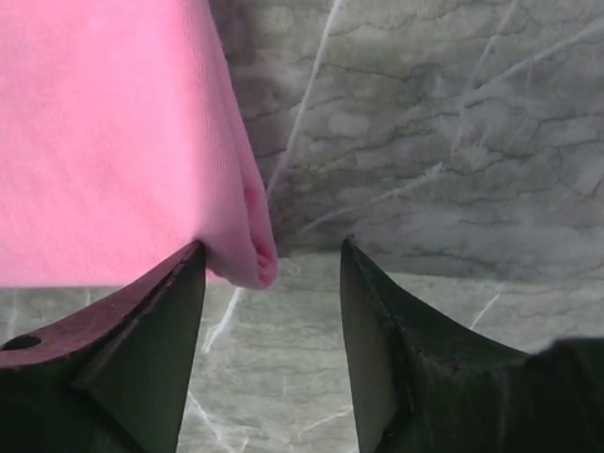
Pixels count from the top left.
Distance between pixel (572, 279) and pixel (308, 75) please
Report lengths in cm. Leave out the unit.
9.6
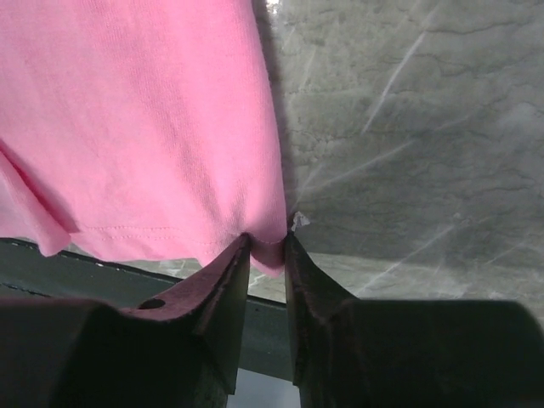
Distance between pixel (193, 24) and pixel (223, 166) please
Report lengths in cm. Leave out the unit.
4.8
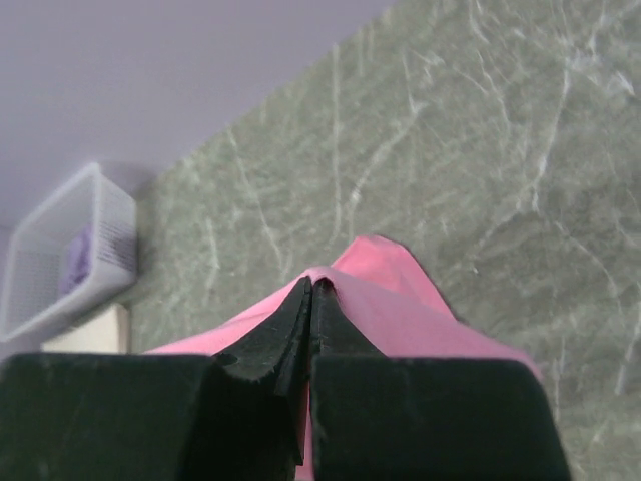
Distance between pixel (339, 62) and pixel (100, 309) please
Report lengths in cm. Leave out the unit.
65.2
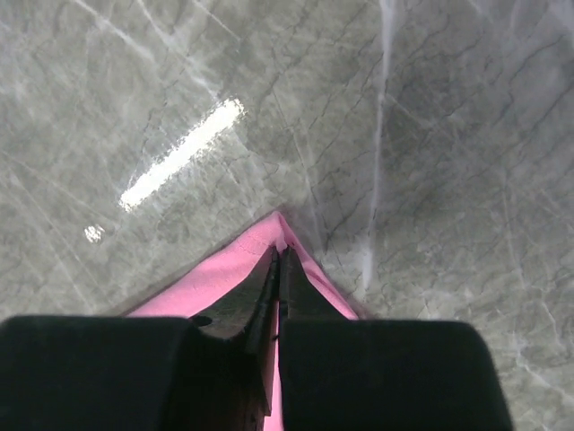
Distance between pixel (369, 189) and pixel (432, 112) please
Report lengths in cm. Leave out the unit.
3.5
